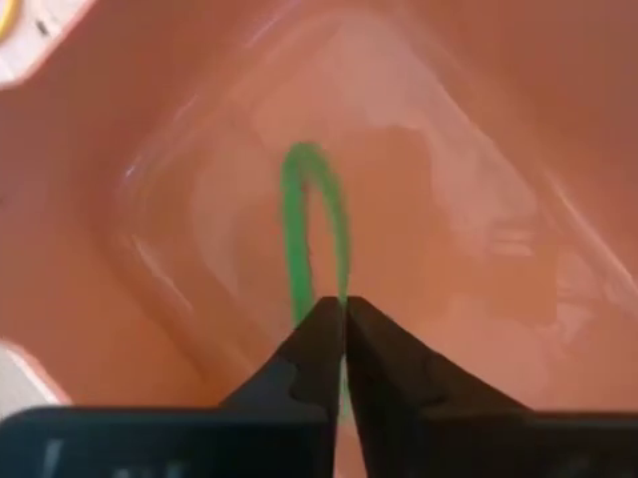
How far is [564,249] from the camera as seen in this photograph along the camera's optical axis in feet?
0.418

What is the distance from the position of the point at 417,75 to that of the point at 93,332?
0.114m

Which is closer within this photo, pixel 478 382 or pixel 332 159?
pixel 478 382

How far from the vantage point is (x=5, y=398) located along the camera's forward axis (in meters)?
0.166

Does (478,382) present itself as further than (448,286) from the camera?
No

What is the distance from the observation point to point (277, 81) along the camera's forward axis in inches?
4.98

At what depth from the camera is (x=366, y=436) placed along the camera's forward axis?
88mm

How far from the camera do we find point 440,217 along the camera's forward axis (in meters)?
0.128

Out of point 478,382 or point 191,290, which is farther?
point 191,290

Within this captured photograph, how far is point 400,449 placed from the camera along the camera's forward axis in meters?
0.069

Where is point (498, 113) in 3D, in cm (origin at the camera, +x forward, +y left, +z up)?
(12.3, -5.0, 3.5)

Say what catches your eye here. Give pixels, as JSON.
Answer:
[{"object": "green band", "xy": [296, 229]}]

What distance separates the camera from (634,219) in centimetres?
12.4

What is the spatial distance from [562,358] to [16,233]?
0.156m

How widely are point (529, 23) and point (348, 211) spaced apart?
0.230 ft

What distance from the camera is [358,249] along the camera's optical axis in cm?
13.2

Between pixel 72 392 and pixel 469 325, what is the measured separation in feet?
0.359

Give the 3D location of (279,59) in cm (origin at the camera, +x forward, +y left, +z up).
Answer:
(12.6, 1.2, 5.3)
